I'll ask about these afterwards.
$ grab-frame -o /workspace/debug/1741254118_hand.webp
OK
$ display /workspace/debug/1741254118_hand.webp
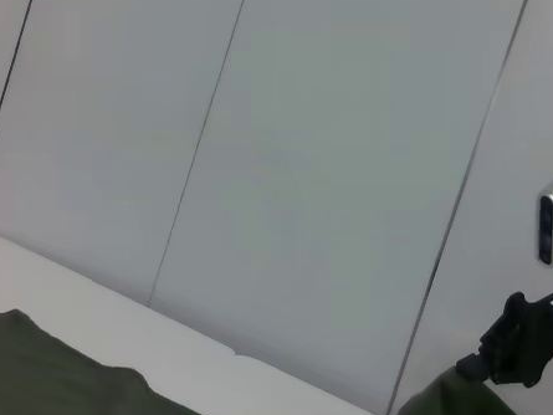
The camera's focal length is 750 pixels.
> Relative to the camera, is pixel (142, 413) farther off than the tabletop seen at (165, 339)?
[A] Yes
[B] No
[B] No
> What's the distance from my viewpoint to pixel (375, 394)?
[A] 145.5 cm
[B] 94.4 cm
[B] 94.4 cm
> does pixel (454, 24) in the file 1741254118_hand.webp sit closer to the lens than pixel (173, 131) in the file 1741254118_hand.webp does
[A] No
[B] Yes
[B] Yes
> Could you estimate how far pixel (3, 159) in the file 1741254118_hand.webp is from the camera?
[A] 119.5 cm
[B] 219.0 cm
[A] 119.5 cm
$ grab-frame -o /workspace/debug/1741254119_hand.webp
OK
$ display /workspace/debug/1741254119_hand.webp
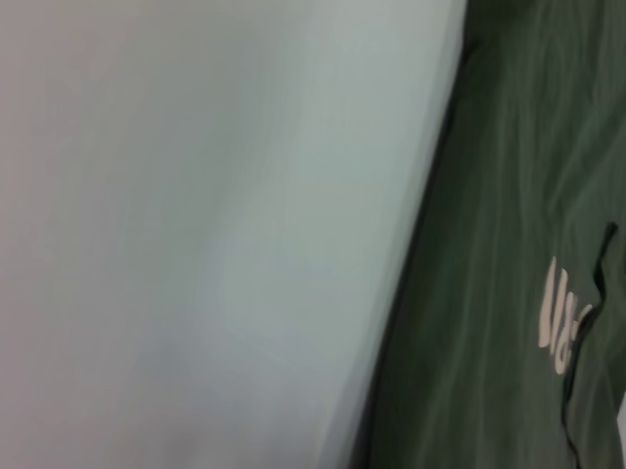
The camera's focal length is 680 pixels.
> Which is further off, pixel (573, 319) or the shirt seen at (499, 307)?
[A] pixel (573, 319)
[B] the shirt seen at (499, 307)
[A] pixel (573, 319)
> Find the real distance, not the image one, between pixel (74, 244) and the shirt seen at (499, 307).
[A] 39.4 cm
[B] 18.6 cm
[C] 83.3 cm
[B] 18.6 cm
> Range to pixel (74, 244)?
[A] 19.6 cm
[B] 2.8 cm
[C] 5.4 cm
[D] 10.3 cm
[D] 10.3 cm
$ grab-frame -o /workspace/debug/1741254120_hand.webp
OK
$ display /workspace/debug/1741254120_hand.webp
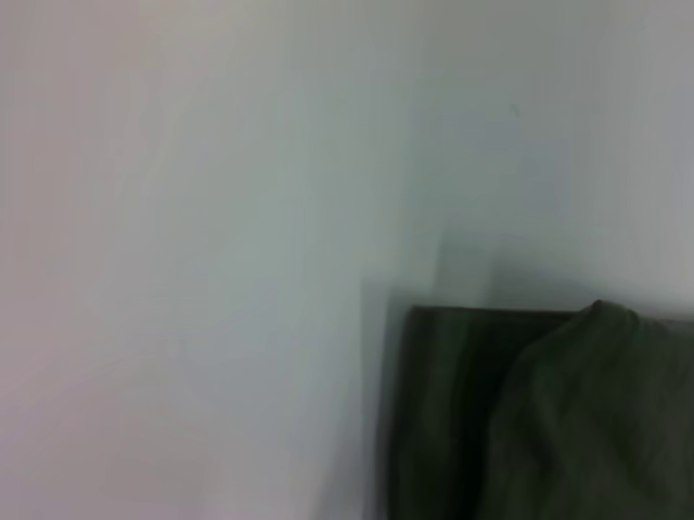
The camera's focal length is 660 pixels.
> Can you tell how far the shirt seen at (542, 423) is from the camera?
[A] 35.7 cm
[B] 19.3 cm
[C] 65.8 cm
[B] 19.3 cm
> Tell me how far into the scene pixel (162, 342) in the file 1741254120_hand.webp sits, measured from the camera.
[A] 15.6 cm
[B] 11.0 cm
[A] 15.6 cm
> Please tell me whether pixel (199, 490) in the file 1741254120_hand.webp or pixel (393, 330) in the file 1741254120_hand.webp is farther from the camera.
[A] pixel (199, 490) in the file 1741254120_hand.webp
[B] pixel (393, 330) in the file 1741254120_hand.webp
[B] pixel (393, 330) in the file 1741254120_hand.webp
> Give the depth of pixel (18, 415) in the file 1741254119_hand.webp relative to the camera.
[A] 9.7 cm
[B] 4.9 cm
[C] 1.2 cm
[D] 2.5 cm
[A] 9.7 cm
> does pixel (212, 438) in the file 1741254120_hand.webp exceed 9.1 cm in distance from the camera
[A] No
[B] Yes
[B] Yes
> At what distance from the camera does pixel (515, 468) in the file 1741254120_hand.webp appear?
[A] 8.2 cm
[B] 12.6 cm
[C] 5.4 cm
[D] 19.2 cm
[D] 19.2 cm
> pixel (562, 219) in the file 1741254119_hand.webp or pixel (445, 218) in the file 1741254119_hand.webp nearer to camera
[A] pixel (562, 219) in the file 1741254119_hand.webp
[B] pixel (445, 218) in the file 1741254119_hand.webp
[B] pixel (445, 218) in the file 1741254119_hand.webp
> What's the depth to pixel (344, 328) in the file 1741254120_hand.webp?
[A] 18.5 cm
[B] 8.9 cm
[A] 18.5 cm
